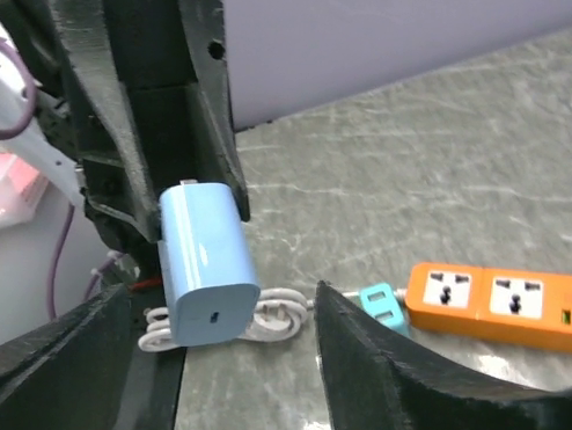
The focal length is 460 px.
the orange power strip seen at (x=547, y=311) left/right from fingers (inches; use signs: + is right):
+9.3
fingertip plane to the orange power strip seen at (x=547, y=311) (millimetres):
93
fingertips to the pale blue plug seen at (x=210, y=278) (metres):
0.014
